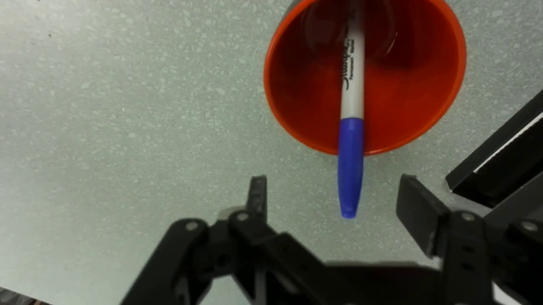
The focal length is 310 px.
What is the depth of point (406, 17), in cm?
17.5
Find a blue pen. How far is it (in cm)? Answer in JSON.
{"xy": [351, 123], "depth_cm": 15.8}
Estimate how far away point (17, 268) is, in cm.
52.1
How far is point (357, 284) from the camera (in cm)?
8.7
